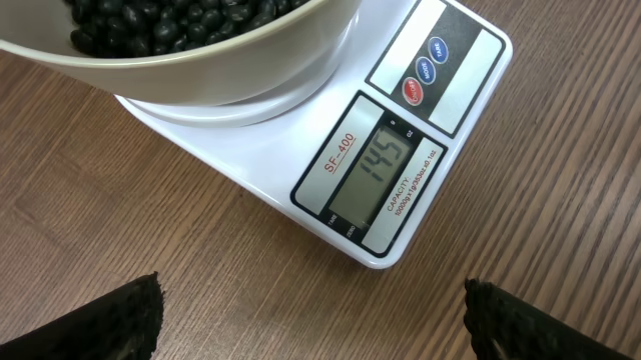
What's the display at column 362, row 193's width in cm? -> Something like 2 cm.
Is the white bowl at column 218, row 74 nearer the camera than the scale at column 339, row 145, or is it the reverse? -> The white bowl is closest.
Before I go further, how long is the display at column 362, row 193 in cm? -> That's around 5 cm.
